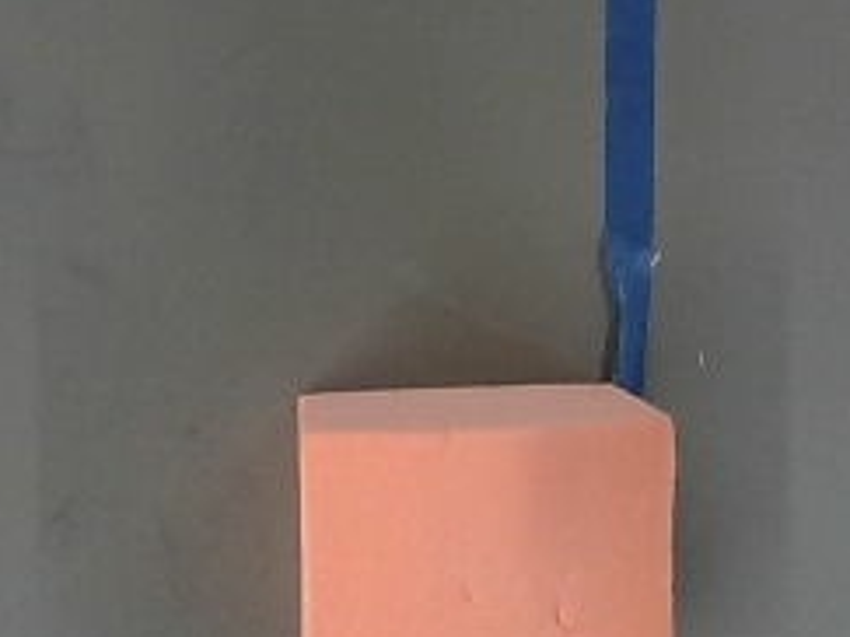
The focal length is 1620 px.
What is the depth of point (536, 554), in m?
0.265
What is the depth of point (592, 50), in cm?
31.7
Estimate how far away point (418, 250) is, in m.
0.319
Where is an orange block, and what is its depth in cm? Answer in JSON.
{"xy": [480, 526], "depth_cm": 26.4}
